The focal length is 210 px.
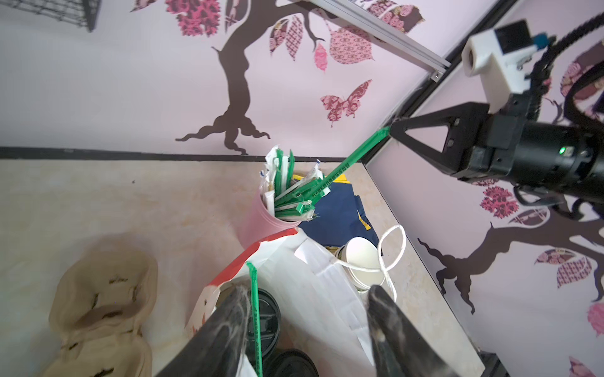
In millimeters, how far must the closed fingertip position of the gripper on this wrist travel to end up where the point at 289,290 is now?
263

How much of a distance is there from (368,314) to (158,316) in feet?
1.313

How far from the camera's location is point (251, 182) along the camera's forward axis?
59.2 cm

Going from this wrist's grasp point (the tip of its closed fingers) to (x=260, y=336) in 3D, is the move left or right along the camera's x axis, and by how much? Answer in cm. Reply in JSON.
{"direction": "left", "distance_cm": 6.0}

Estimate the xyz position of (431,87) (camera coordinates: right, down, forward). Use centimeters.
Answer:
(43.8, -30.2, 73.5)

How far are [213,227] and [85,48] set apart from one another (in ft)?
1.186

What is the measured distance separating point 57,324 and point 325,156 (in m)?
0.773

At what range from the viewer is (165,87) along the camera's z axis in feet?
1.438

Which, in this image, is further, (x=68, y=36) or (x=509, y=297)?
(x=509, y=297)

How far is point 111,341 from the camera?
26.5 centimetres

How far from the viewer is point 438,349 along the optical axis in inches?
21.75

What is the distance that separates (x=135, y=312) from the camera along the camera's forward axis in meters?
0.300

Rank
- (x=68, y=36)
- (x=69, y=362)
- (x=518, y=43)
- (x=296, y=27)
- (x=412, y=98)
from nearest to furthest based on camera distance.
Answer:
(x=518, y=43) → (x=69, y=362) → (x=68, y=36) → (x=296, y=27) → (x=412, y=98)

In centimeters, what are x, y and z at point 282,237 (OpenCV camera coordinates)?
(-2.7, 6.3, 24.3)

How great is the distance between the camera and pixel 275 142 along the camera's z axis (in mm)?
696

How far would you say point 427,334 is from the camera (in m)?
0.565

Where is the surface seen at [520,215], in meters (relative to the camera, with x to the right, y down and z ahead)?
(0.589, 0.092, 0.577)

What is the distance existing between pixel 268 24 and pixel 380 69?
37.0cm

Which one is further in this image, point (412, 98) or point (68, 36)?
point (412, 98)

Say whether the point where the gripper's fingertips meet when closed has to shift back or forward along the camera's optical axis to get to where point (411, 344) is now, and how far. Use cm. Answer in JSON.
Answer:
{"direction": "back", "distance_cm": 3.2}

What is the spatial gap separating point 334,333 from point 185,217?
0.364m

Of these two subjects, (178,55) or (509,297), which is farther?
(509,297)

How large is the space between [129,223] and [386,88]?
0.782 m

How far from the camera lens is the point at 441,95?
72.5 cm

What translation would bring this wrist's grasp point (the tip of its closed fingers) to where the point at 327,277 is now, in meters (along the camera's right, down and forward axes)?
(0.029, 0.064, 0.171)

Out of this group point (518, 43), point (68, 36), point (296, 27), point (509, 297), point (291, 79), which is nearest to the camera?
point (518, 43)

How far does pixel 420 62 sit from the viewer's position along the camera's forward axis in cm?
66.2
